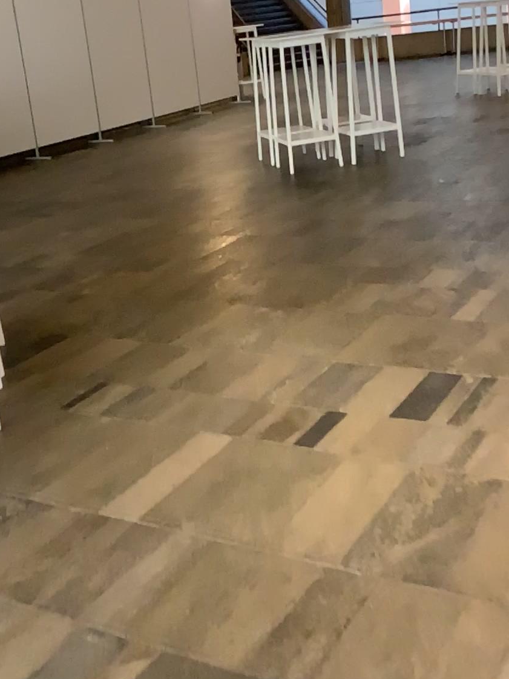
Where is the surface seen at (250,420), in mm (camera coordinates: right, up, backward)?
(-13, -293, -3545)

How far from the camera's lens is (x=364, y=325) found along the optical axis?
4387mm

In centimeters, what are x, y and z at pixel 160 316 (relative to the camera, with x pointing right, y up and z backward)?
(-47, 12, -477)

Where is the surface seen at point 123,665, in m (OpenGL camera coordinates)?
(-0.31, -0.76, -2.31)

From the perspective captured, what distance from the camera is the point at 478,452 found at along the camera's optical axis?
3.13 metres

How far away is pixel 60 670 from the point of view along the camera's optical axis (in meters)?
2.31

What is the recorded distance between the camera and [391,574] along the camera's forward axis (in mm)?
2546

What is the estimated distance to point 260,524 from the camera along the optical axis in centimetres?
284

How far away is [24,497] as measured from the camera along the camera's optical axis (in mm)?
3147

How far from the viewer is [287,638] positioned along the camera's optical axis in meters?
2.34

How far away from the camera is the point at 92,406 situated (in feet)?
12.5

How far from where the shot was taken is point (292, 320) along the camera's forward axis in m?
4.54
